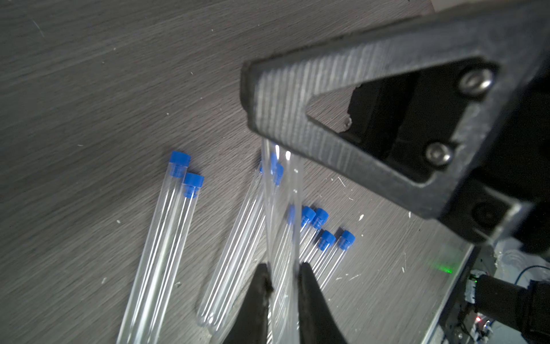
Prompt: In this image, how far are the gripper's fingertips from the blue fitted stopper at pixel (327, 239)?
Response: approximately 146 mm

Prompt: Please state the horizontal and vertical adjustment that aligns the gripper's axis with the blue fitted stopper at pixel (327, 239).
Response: 60 mm right, 84 mm down

